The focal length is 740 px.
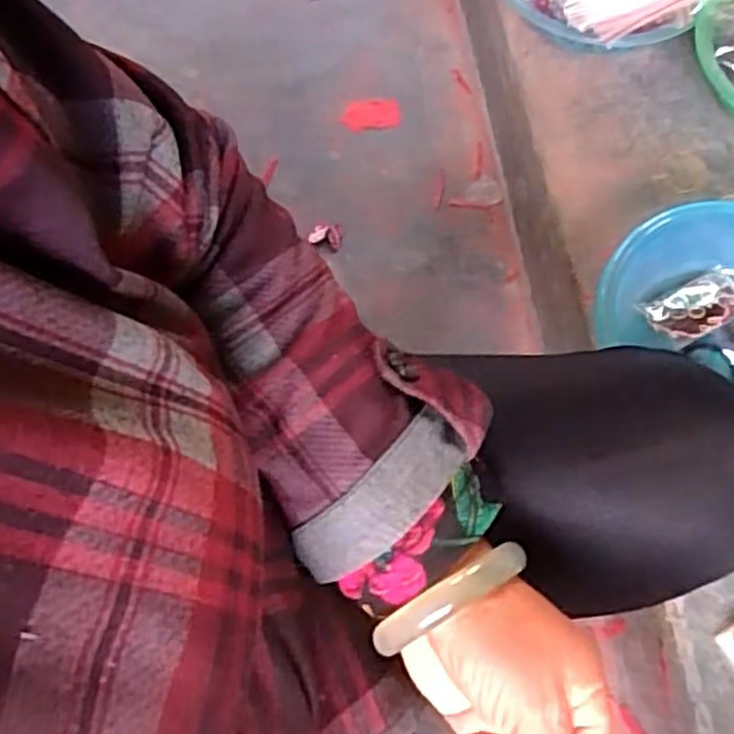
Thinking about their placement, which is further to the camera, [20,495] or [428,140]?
[428,140]

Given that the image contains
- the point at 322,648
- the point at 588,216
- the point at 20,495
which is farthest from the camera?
the point at 588,216

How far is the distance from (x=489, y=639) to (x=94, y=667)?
6.62 inches

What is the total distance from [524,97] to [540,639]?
2.000ft

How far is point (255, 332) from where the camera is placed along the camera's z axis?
33.2 cm

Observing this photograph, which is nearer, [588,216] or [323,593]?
[323,593]

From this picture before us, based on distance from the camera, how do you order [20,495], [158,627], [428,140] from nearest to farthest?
[20,495]
[158,627]
[428,140]

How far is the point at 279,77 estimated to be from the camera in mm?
1028

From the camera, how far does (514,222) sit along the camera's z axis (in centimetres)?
89.8

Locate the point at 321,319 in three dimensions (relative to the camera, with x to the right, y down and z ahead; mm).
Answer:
(-20, -23, 343)

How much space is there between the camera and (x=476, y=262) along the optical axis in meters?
0.886

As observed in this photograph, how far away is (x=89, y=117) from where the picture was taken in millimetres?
248

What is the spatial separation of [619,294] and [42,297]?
55.2 centimetres

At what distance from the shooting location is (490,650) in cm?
31.5

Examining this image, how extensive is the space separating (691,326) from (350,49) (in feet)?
2.233

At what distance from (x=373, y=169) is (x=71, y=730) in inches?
32.86

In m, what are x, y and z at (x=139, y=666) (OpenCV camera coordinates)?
(-0.057, 0.074, 0.207)

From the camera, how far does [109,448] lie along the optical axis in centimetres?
20.1

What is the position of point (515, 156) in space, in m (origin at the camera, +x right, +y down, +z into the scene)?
(0.172, -0.244, 0.822)

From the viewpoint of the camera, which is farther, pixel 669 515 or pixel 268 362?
pixel 669 515

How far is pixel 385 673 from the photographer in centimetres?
36.7

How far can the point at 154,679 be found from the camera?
209mm

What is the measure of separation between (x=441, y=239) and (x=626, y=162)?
26.1 cm
